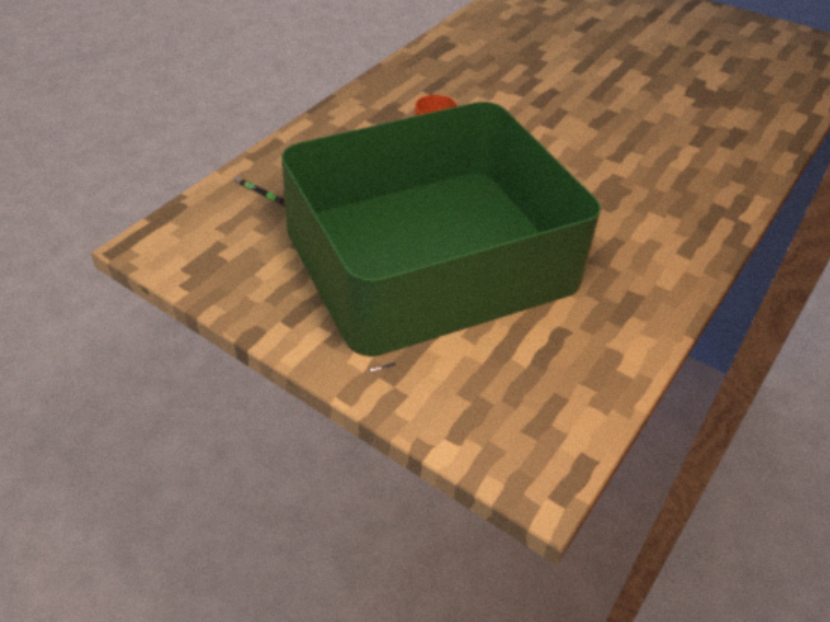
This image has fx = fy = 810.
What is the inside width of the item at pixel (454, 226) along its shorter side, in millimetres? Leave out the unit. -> 268
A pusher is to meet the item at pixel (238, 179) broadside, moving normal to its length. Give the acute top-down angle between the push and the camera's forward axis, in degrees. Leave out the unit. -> 34
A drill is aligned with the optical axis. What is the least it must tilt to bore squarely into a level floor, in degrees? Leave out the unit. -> 44
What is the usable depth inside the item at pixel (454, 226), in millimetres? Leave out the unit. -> 119
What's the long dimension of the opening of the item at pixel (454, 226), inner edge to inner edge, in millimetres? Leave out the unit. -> 312
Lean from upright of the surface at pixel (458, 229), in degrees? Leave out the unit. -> 90
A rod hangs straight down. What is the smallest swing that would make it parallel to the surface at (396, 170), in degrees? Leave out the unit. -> 0
